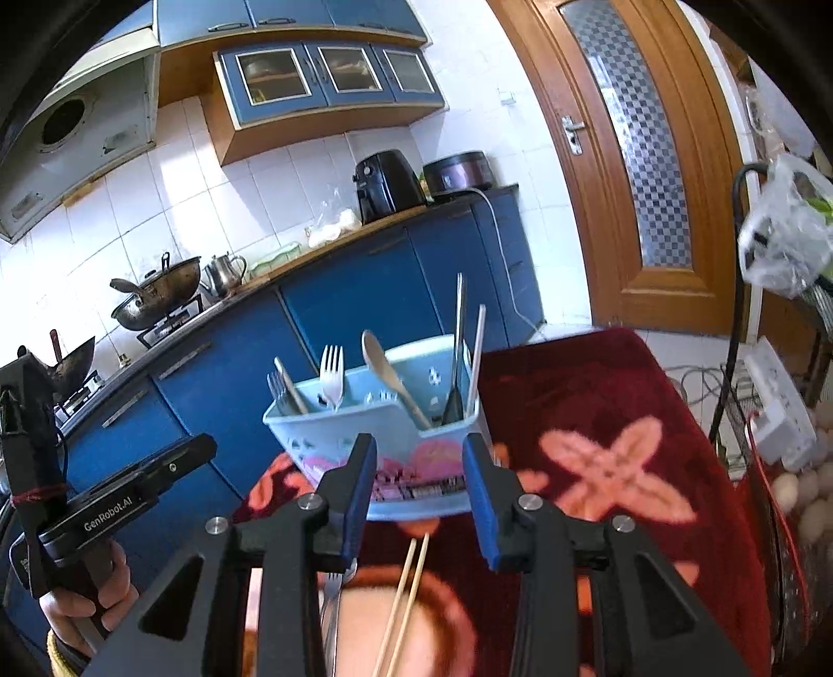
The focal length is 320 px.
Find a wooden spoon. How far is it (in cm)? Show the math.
Location: (391, 380)
Edges: (361, 336), (422, 430)
Size in pixels = sqrt((422 - 361)^2 + (430 - 336)^2) = 112 px
Physical size ≈ 9.0 cm
Depth = focal length * physical size / size in pixels = 320 * 9.0 / 112 = 25.7 cm
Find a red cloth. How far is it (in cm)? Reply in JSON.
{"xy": [615, 469], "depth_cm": 24.6}
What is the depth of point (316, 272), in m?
0.785
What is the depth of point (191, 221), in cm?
89.7
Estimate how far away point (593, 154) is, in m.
0.986
